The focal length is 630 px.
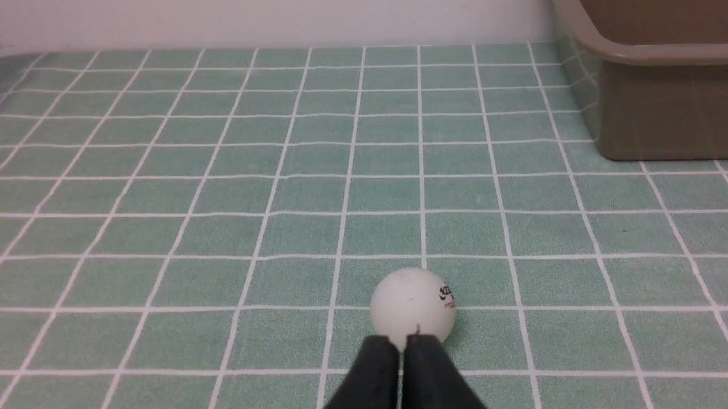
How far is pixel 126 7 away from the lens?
21.14 inches

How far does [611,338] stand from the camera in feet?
0.926

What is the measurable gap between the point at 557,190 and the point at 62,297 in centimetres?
27.7

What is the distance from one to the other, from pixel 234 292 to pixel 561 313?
0.529 feet

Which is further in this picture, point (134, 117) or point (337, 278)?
point (134, 117)

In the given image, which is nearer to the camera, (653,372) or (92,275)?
(653,372)

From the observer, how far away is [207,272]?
33.2 cm

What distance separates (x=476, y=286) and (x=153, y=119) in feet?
0.901

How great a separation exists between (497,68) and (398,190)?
17.9 cm

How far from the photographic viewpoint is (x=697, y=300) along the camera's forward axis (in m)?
0.297

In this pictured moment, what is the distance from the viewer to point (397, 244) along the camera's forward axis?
341 mm

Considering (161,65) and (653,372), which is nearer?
(653,372)

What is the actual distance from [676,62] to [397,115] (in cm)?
19.0

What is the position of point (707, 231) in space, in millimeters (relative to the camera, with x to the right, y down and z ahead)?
(186, 15, 336)

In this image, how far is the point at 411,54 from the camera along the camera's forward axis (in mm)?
527

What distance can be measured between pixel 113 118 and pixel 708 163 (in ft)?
1.323

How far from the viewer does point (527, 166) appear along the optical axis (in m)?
0.392

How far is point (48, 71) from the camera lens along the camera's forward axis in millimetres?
530

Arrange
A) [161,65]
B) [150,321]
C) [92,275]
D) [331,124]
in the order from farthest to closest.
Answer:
[161,65]
[331,124]
[92,275]
[150,321]

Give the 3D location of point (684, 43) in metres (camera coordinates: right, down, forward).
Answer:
(0.260, -0.131, 0.507)

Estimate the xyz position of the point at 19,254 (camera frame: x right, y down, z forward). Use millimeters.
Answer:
(-187, 27, 350)

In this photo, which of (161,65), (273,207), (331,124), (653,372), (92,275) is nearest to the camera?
(653,372)

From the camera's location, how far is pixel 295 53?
1.772ft
